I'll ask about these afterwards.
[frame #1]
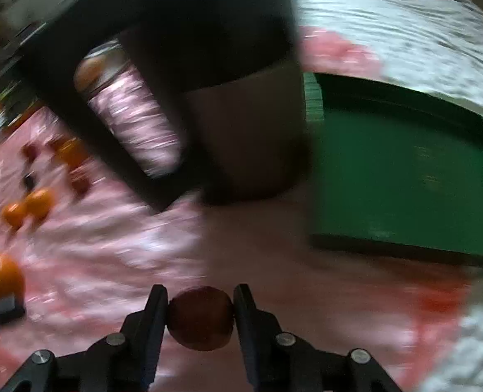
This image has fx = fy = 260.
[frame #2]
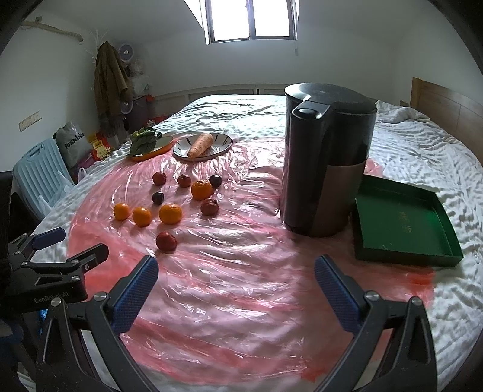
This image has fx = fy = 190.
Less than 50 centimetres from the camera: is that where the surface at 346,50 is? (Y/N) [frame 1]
Y.
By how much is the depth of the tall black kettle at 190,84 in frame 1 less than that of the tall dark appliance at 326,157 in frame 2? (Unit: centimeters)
7.3 centimetres.
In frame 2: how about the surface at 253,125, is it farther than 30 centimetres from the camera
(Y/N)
Y.
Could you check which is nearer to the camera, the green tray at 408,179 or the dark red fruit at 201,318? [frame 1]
The dark red fruit.
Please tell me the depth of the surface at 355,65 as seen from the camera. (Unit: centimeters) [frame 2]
121.3 centimetres.
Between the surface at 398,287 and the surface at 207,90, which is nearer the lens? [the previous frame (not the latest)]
The surface at 207,90.
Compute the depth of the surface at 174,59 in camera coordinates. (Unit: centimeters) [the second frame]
160.5 centimetres.
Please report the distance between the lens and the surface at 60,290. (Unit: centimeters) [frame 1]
19.8 centimetres.
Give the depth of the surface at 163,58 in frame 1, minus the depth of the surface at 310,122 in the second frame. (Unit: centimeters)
-2.6 centimetres.
